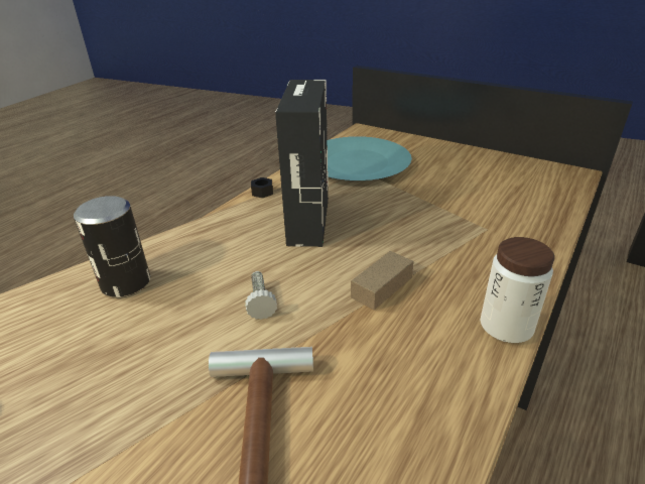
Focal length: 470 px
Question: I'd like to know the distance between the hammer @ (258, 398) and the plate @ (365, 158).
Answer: Around 24.6 in

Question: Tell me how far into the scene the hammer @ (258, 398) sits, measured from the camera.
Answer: Around 18.0 in

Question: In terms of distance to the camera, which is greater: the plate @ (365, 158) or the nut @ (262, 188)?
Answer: The plate

